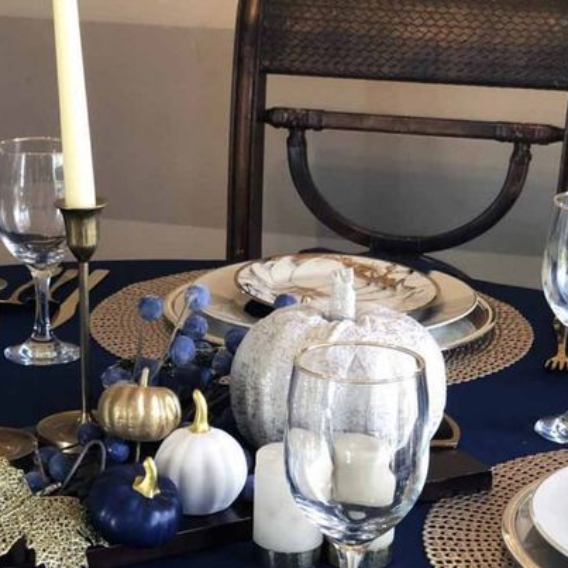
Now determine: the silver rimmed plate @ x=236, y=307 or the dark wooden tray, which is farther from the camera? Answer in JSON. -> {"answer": "silver rimmed plate"}
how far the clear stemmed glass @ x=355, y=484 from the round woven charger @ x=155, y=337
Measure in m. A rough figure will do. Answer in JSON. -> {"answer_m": 0.6}
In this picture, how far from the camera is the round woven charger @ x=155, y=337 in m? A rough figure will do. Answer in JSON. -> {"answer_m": 1.9}
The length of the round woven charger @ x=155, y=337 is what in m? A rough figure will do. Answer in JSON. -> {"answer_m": 0.4}
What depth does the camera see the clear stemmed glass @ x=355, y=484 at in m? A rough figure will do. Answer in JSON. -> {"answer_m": 1.3}
